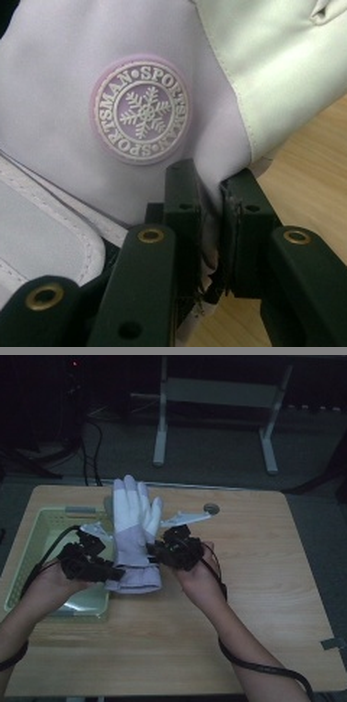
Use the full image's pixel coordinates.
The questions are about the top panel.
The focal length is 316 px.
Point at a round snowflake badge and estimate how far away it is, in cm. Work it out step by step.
Location: (141, 110)
Edge pixels: (108, 143), (177, 75)
Size in pixels = √((177 − 108)² + (143 − 75)²) = 97 px
True size ≈ 2.8 cm
Depth = focal length × true size ÷ size in pixels = 316 × 2.8 ÷ 97 = 9.1 cm
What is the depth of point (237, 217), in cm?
7.8
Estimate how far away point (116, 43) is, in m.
0.088
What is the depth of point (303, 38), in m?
0.089
